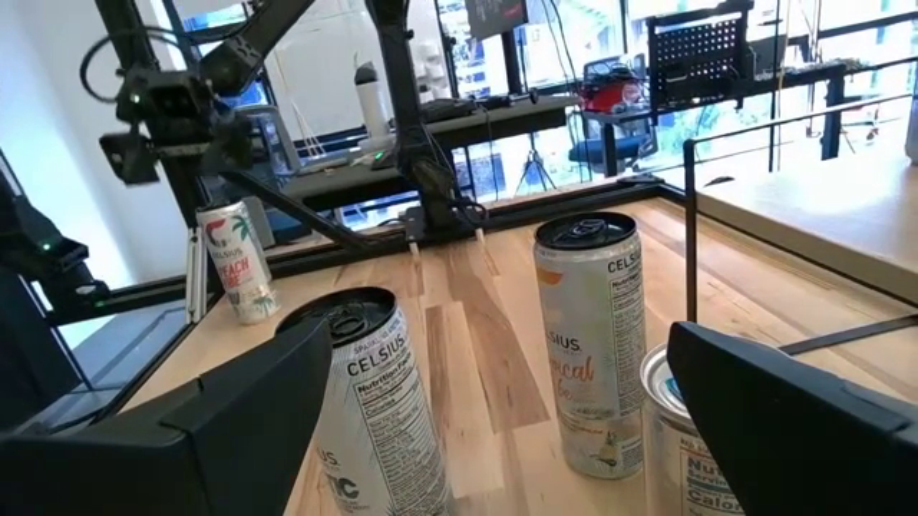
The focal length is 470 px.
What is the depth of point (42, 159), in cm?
263.2
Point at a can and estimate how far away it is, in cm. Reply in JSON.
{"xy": [588, 242], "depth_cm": 23.4}
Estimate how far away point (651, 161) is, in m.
3.101
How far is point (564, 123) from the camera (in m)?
1.180
